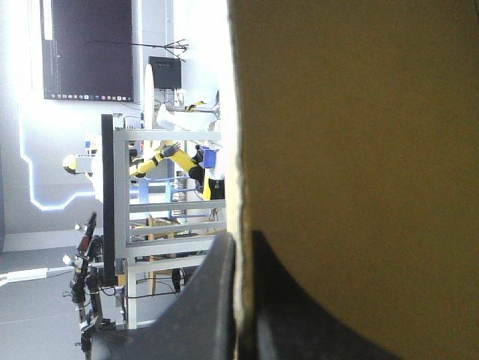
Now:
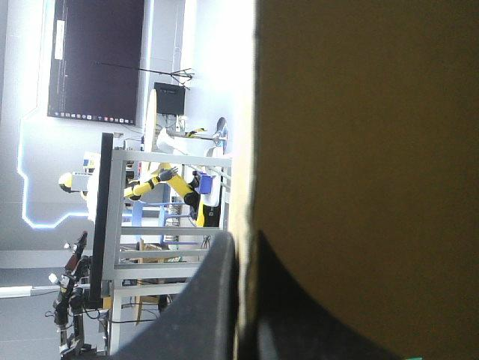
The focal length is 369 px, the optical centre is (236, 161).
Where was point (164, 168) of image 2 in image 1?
[166, 144]
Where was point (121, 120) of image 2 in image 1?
[119, 98]
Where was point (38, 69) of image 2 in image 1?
[29, 51]
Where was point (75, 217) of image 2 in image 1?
[82, 197]
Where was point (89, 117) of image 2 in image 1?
[86, 97]
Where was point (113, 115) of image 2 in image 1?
[110, 93]
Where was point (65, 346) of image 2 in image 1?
[85, 322]
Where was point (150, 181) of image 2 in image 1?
[153, 158]
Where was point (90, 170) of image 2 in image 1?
[93, 151]
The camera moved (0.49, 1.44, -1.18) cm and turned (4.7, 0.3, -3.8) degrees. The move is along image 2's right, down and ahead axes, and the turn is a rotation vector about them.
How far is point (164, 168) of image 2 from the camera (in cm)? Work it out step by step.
In image 1: (166, 144)
Lens distortion: small
Without the rotation = (166, 144) rotated by (-4.7, -0.3, 3.8) degrees = (164, 170)
Shift in y = 170 - 168 = 2 px, too small to triangulate
Depth by eye ≈ 358.0 cm
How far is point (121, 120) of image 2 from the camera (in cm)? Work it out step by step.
In image 1: (119, 98)
Lens distortion: small
Without the rotation = (119, 98) rotated by (-4.7, -0.3, 3.8) degrees = (122, 121)
Shift in x = 122 - 121 = 1 px, too small to triangulate
Depth by eye ≈ 585.1 cm
